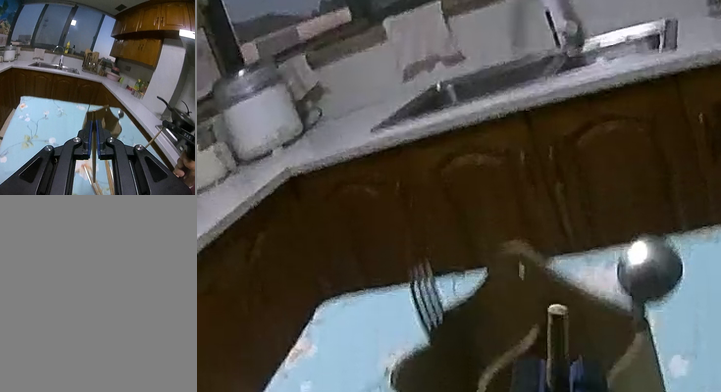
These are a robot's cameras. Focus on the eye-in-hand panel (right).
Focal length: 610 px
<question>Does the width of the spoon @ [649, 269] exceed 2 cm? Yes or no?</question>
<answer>yes</answer>
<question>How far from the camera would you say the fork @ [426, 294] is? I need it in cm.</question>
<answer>37.9 cm</answer>
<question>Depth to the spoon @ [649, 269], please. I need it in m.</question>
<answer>0.314 m</answer>
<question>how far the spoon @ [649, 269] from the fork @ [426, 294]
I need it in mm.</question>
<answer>148 mm</answer>
